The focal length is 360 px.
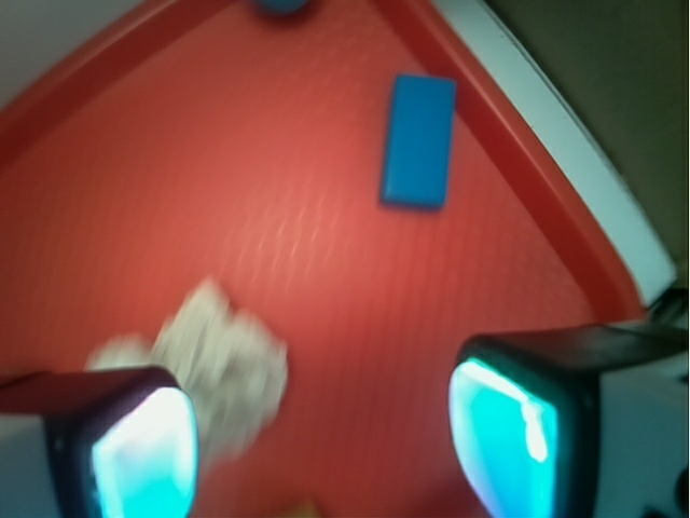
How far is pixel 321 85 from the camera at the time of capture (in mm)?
192

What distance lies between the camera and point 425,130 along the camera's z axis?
179mm

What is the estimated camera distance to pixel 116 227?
18.5 cm

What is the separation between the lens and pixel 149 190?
7.35 inches

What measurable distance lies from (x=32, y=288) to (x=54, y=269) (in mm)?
17

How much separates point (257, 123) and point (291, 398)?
146 mm

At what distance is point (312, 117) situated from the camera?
191mm

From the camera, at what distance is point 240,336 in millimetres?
173

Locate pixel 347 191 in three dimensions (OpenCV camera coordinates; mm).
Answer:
(11, -38, 188)

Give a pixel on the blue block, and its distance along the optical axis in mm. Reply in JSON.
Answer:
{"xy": [418, 139], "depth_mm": 179}

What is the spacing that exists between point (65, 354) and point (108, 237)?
0.217ft

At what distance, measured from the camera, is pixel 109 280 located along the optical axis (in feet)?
0.600

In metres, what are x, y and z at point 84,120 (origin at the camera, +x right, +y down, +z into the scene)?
(-0.136, -0.080, 0.189)

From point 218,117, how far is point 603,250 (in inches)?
8.32

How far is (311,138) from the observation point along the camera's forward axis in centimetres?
19.0
